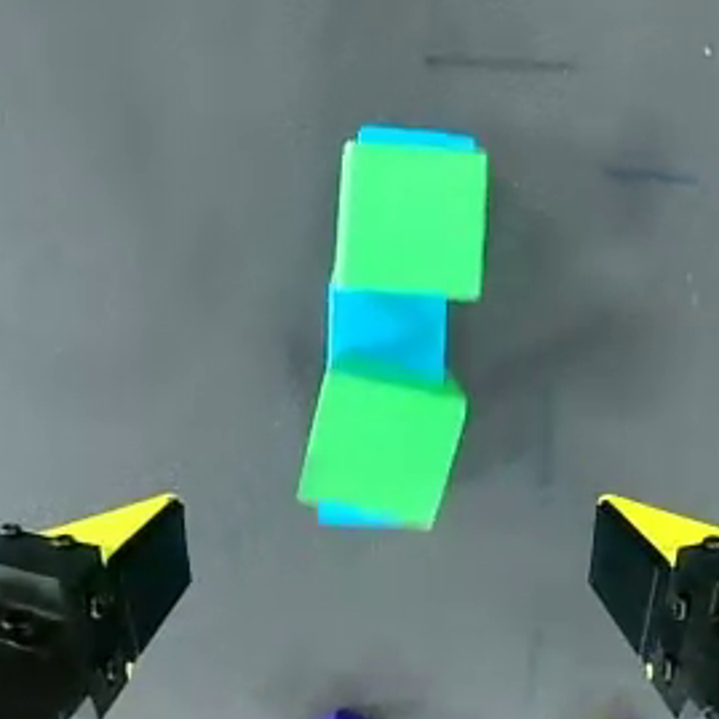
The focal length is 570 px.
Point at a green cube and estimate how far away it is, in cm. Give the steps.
Pixel: (412, 204)
Opposite edges: (338, 216), (484, 226)
Apparent size = sqrt((484 - 338)^2 + (226 - 216)^2) = 146 px
Actual size ≈ 2.9 cm
Depth = focal length * actual size / apparent size = 570 * 2.9 / 146 = 11.3 cm
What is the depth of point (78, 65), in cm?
16.1
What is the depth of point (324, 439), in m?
0.11
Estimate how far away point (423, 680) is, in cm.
17.7
